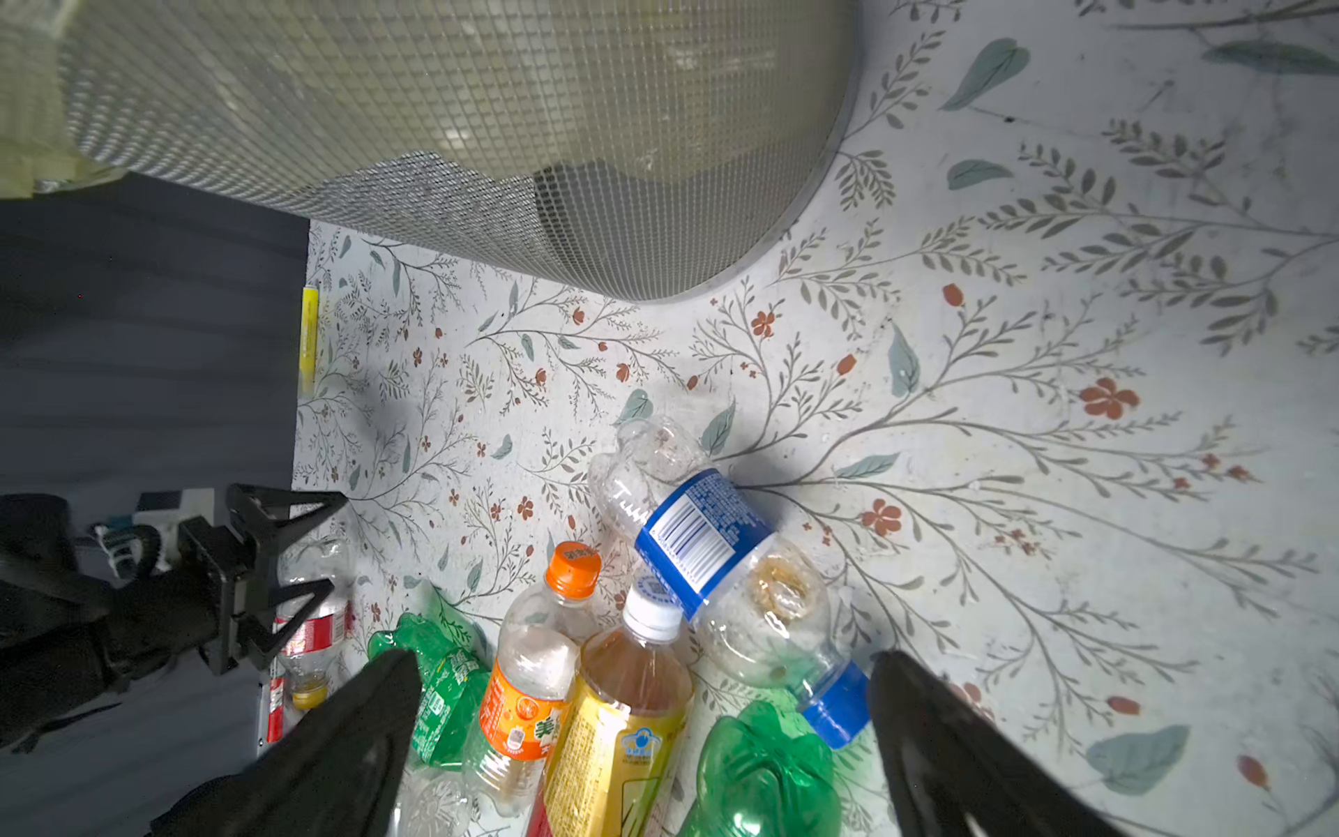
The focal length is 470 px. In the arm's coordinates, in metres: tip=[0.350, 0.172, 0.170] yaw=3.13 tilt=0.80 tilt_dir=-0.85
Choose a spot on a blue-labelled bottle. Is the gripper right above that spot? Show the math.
Blue-labelled bottle: pixel (698, 537)
Spot straight below the gripper: (840, 553)
Gap right in the picture: about -0.046 m
Gap up in the picture: about 0.009 m
Picture right, in the arm's axes = (cos(yaw), sin(yaw)) = (cos(3.13), sin(3.13)) = (-1.000, 0.012)
Picture up, in the arm's axes = (-sin(yaw), cos(yaw)) = (-0.012, -1.000)
Move = gap right * picture right + gap up * picture up = -0.046 * (-1.000, 0.012) + 0.009 * (-0.012, -1.000) = (0.046, -0.010) m
Goal = tip + move = (0.350, 0.172) + (0.046, -0.010) = (0.396, 0.162) m
Distance to move = sqrt(0.046^2 + (-0.010)^2) = 0.047 m
Lined up (within 0.02 m)? 0.047 >= 0.02, so no
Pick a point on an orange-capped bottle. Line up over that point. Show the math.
Orange-capped bottle: pixel (537, 651)
Spot straight below the gripper: (840, 553)
Gap right in the picture: about -0.156 m
Gap up in the picture: about -0.062 m
Picture right, in the arm's axes = (cos(yaw), sin(yaw)) = (cos(3.13), sin(3.13)) = (-1.000, 0.012)
Picture up, in the arm's axes = (-sin(yaw), cos(yaw)) = (-0.012, -1.000)
Move = gap right * picture right + gap up * picture up = -0.156 * (-1.000, 0.012) + (-0.062) * (-0.012, -1.000) = (0.157, 0.060) m
Goal = tip + move = (0.350, 0.172) + (0.157, 0.060) = (0.507, 0.232) m
Distance to move = sqrt(0.157^2 + 0.060^2) = 0.168 m
Lined up to begin with (within 0.02 m)? 0.168 >= 0.02, so no
